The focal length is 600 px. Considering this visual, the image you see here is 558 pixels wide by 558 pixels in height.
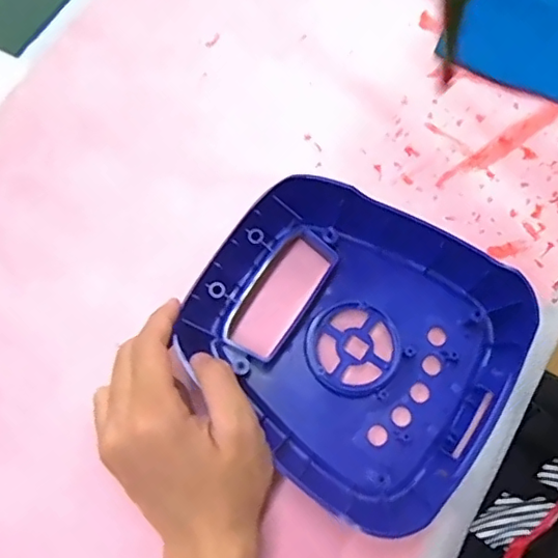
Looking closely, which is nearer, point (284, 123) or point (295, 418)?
point (295, 418)

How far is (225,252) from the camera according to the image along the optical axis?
350 millimetres

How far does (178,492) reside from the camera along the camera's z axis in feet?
0.936

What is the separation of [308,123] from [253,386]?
0.594 feet

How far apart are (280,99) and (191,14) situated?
89 millimetres

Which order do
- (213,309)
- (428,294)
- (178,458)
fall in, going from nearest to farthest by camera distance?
(178,458) < (213,309) < (428,294)

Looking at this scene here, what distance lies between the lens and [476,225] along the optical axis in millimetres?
393

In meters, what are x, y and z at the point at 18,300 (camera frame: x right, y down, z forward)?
(-0.162, 0.013, 0.370)

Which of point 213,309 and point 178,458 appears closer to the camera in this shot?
point 178,458

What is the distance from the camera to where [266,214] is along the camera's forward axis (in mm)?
359

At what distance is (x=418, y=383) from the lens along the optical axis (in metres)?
0.362

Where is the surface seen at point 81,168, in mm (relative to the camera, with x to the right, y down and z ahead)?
(-127, -71, 384)

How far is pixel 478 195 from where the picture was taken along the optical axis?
398mm

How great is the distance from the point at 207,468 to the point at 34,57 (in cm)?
29.9

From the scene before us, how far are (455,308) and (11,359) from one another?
0.908 feet

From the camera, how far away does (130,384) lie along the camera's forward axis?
29.2 centimetres

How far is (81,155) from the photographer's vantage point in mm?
386

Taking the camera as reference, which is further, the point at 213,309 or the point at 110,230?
the point at 110,230

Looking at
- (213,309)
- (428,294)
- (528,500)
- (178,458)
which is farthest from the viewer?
(528,500)

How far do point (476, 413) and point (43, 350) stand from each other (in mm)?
264

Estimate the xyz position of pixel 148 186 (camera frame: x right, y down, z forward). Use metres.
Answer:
(-0.083, -0.059, 0.382)

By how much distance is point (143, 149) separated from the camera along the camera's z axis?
38.7cm

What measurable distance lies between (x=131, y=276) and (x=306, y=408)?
13.6cm
